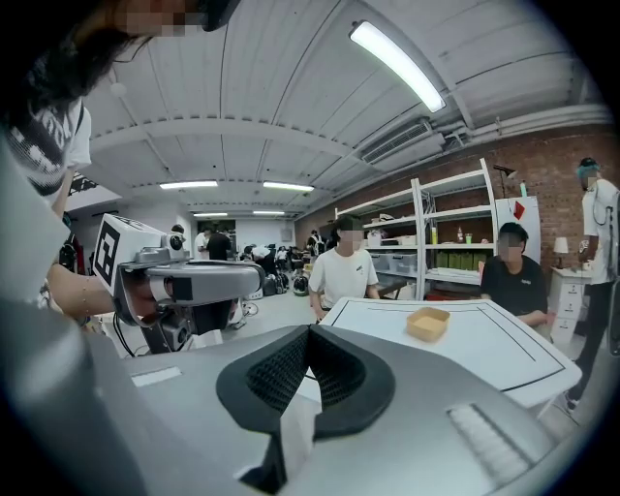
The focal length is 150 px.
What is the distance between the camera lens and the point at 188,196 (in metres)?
3.699

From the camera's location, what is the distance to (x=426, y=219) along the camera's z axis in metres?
1.846

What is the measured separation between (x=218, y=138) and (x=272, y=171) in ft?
5.059

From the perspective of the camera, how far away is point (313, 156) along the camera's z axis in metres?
2.720

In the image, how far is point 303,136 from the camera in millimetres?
1983

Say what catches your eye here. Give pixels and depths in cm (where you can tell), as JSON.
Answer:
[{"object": "shallow tan container", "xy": [428, 324], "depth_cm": 41.8}, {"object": "white table", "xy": [484, 358]}]

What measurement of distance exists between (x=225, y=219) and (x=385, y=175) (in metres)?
5.558

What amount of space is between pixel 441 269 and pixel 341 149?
257.4 centimetres

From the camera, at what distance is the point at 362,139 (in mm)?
2144

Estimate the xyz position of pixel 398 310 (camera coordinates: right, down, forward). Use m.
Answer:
(0.404, 0.277, 0.583)

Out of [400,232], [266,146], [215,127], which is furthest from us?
[400,232]

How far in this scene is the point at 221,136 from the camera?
1762mm

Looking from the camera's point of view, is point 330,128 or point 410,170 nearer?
point 330,128

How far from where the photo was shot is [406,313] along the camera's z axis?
21.55 inches

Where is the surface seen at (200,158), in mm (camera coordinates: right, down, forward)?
(-2135, -1779, 2154)

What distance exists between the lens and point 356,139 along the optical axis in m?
2.154

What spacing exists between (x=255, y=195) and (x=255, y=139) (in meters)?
2.696

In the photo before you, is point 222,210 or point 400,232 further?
point 222,210
